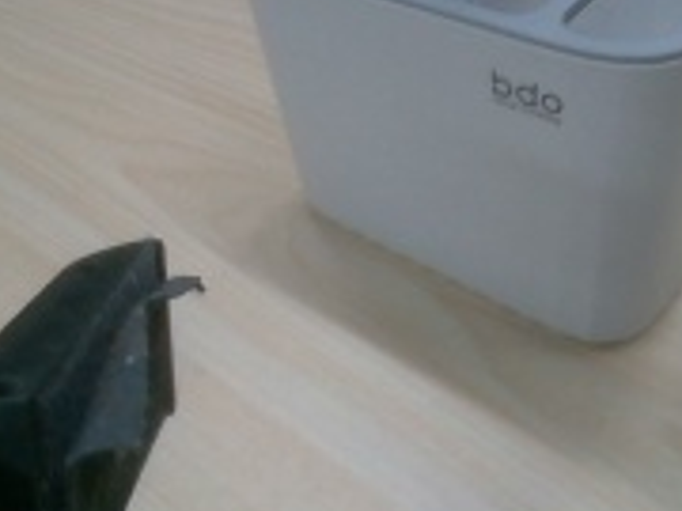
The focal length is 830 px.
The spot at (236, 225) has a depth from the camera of 326 mm.
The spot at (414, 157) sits 250 mm from the camera.
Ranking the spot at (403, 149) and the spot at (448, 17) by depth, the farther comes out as the spot at (403, 149).
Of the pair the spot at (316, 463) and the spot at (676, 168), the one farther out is the spot at (316, 463).
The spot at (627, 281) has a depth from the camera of 236 mm.
